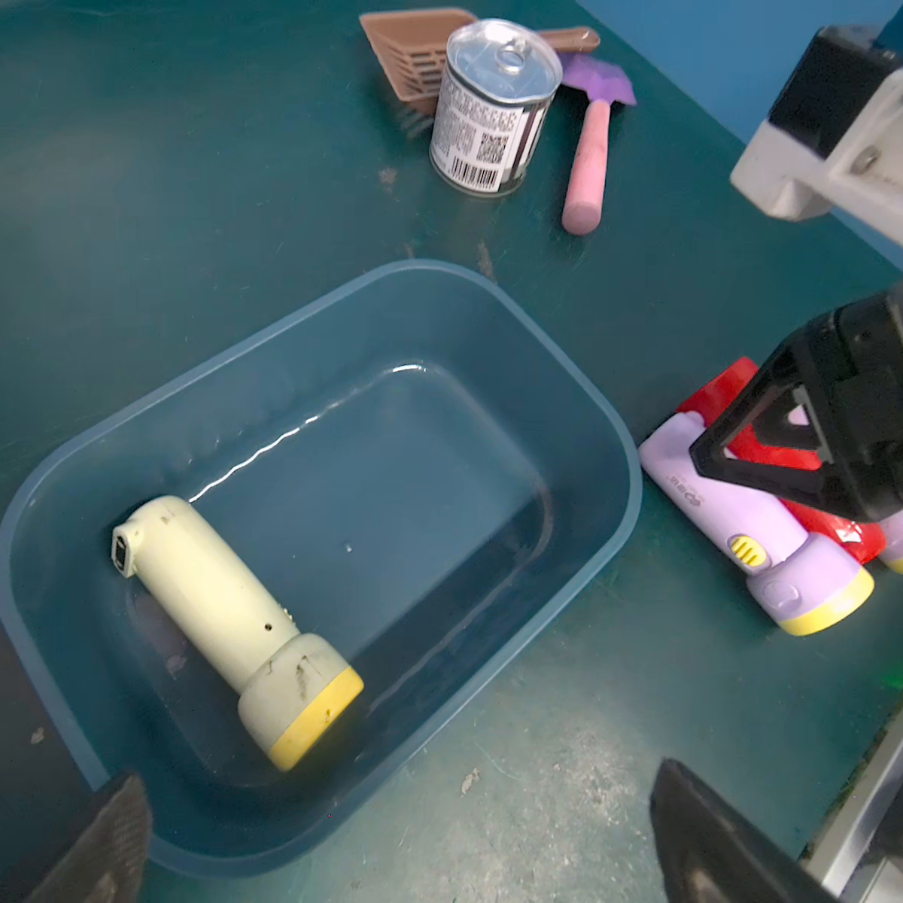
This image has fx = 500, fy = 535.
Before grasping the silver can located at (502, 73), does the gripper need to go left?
nope
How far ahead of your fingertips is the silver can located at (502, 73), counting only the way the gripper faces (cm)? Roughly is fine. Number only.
32
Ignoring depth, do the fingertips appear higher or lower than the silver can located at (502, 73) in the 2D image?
lower
